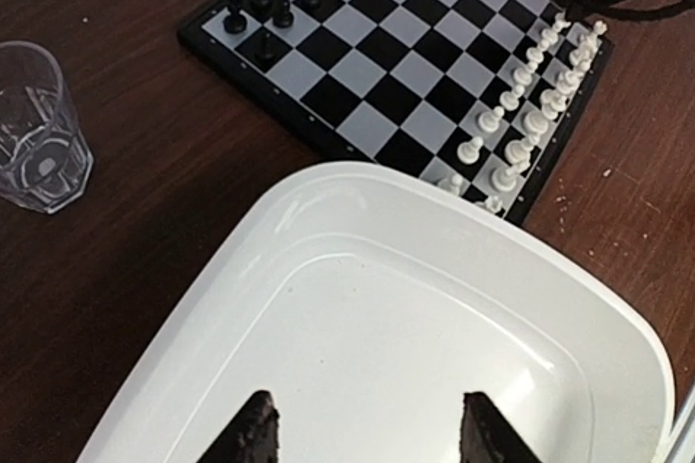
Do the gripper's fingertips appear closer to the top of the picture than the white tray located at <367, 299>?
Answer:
no
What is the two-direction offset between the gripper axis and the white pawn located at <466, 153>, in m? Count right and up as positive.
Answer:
(0.066, -0.045)
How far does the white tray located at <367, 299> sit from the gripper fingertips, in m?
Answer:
0.207
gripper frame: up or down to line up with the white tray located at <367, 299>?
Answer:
down
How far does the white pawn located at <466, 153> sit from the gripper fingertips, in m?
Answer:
0.257
